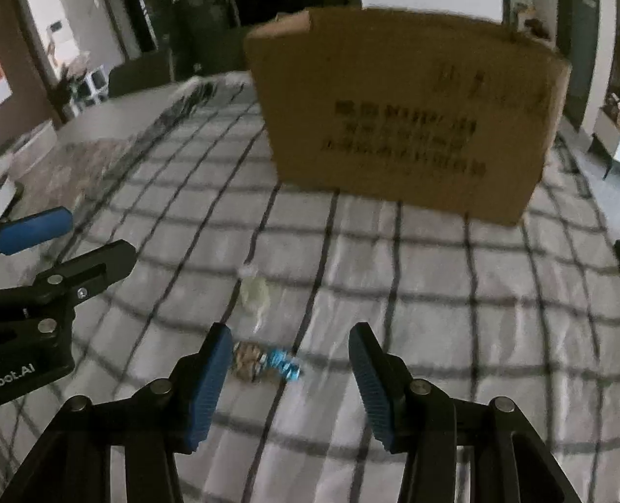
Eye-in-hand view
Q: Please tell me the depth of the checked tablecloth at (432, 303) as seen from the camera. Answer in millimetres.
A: 190 millimetres.
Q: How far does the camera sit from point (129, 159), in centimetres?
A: 40.1 centimetres.
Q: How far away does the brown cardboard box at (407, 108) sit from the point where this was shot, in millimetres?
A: 179 millimetres.
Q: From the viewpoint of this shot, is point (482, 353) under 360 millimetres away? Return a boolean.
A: True
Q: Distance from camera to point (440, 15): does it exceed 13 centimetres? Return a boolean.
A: True
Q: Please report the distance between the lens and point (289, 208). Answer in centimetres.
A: 26.7 centimetres.
